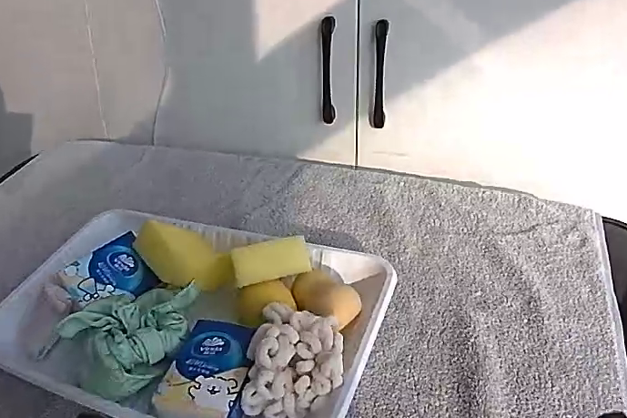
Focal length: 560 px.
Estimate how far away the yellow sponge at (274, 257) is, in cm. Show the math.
Real size ≈ 5.2 cm
Edge pixels: (233, 268), (307, 250)
Size in the image = sqrt((307 - 233)^2 + (268 - 250)^2) = 76 px
Distance = focal length * real size / size in the image = 560 * 5.2 / 76 = 38.3 cm
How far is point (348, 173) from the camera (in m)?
0.598
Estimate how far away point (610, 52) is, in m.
0.536
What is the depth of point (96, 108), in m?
0.748
